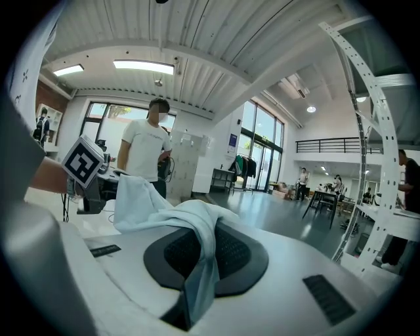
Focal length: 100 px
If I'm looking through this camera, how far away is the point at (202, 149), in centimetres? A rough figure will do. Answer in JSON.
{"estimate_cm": 280}
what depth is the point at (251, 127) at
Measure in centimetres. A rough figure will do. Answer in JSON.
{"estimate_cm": 423}
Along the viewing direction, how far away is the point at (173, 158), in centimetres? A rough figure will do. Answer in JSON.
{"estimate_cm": 252}
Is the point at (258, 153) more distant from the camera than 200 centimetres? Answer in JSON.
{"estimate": true}
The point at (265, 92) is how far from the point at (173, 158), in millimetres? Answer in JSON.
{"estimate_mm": 5116}
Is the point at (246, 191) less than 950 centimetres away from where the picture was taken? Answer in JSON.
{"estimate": true}
